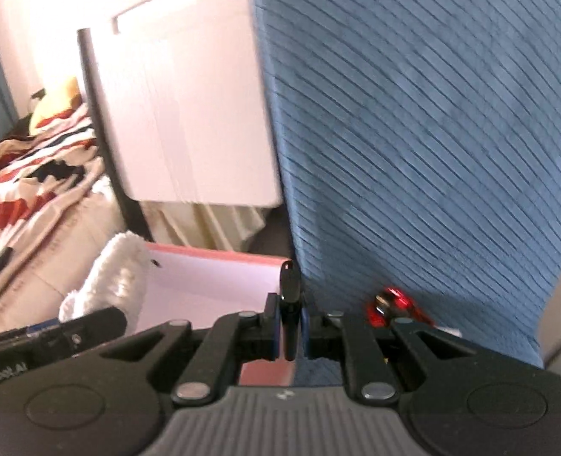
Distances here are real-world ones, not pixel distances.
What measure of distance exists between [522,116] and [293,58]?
0.761 feet

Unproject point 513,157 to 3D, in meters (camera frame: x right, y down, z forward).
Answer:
(0.236, -0.070, 0.248)

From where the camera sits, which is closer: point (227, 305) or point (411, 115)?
point (411, 115)

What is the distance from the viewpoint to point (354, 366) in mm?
64

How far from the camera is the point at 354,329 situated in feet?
0.277

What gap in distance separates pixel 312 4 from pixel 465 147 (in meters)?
0.198

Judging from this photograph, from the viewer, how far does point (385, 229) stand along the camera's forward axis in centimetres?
33.8

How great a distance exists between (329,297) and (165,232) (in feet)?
1.325

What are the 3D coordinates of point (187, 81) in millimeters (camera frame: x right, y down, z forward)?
(-117, -184, 351)

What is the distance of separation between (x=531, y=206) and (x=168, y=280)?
578 millimetres

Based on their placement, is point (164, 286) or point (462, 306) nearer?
point (462, 306)

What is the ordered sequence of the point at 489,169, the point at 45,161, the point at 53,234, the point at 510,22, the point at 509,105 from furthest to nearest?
the point at 45,161 > the point at 53,234 > the point at 489,169 > the point at 509,105 > the point at 510,22

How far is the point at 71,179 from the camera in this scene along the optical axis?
0.665 m

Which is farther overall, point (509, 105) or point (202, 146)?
point (202, 146)

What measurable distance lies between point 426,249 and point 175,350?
33.0 centimetres

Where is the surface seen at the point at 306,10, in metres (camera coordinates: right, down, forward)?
(0.022, -0.193, 0.229)

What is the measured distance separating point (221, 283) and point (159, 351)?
17.20 inches

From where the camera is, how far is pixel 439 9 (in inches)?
7.84

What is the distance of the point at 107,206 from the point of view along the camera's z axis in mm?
550

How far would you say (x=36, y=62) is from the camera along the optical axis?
167.5cm

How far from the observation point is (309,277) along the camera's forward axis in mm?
395

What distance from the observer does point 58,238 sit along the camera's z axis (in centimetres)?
47.8

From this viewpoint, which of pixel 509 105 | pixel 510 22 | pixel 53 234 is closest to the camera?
pixel 510 22
